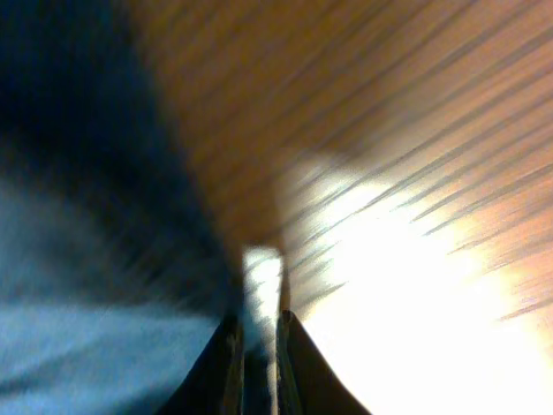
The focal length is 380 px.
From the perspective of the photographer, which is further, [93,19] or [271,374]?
[271,374]

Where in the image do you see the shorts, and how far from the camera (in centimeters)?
[29,287], 9.1 centimeters

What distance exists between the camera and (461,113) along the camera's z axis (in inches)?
2.85

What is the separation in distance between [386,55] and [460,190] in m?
0.033

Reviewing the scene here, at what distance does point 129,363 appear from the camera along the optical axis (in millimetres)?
106

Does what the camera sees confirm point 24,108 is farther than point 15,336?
No

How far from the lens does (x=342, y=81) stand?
6.9 cm

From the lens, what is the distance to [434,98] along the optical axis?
0.233 feet

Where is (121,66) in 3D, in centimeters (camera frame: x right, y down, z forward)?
(-2.9, -2.6, 6.8)

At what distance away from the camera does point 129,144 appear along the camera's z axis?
0.245ft

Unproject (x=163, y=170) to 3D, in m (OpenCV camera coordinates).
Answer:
(-0.024, -0.008, 0.078)

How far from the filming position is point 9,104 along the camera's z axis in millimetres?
70

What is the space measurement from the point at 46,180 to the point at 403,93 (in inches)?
2.96

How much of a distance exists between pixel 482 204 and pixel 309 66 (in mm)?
48

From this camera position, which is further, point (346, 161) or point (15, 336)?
point (15, 336)

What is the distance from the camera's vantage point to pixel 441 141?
7.5 cm

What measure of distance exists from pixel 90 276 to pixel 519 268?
10.3 cm

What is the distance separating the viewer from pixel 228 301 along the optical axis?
0.095 meters
